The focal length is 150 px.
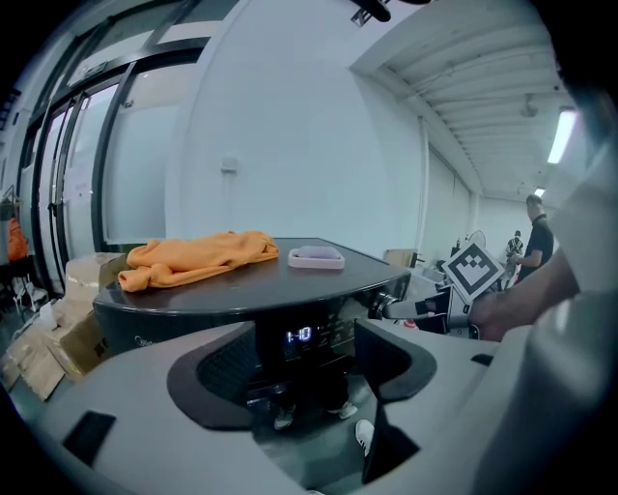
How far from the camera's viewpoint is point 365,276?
0.267 metres

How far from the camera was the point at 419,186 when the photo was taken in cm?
137.8

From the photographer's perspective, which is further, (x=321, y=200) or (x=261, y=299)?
(x=321, y=200)

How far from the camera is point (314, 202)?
96.2 centimetres

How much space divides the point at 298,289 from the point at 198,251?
0.190 metres

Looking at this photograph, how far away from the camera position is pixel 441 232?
2117 millimetres

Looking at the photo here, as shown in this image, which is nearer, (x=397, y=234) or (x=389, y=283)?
(x=389, y=283)

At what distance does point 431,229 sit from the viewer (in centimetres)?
189.5

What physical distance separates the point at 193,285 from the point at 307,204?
2.812 feet

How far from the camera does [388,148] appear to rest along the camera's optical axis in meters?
1.091

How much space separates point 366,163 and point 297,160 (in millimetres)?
579

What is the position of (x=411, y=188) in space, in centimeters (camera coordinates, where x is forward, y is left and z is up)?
(132.0, -111.1, 65.5)

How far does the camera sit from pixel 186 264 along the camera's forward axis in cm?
19.9

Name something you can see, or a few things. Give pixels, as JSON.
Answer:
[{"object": "ceiling strip light", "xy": [558, 135]}]

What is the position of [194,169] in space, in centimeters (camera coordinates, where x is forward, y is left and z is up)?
(64.7, 65.0, 45.1)

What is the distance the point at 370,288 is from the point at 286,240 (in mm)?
454

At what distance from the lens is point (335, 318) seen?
200mm

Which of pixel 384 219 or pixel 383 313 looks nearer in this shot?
pixel 383 313
